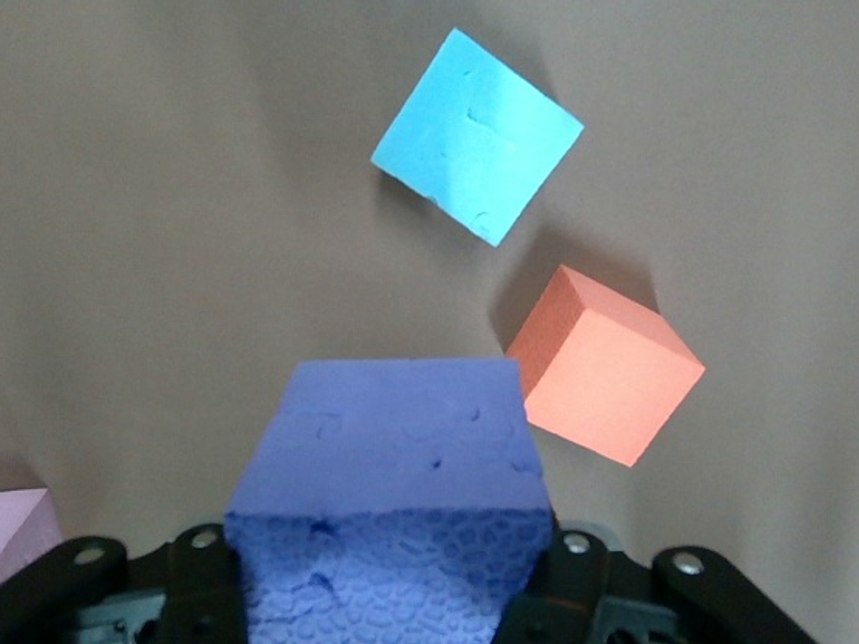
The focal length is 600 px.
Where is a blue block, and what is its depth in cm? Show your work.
Pixel: (475, 140)
Opposite edges: (412, 93), (538, 186)
Size in the image = √((538 - 412)² + (186 - 93)²) = 157 px
Actual size ≈ 6.0 cm
Depth = focal length · actual size / size in the image = 600 · 6.0 / 157 = 22.9 cm
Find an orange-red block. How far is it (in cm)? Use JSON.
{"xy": [605, 369], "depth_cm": 26.0}
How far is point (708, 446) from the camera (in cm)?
34.1
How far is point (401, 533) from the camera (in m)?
0.11
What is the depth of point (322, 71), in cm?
27.7
